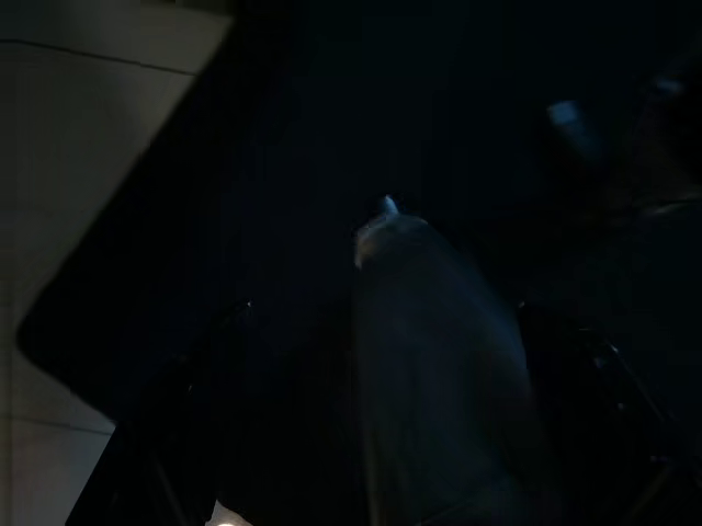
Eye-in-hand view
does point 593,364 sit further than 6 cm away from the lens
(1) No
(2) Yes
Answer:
2
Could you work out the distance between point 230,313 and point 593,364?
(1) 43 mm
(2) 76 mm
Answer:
2
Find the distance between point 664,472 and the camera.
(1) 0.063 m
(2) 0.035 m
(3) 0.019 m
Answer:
1
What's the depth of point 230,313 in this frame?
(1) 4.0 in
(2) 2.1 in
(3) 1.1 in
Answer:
1
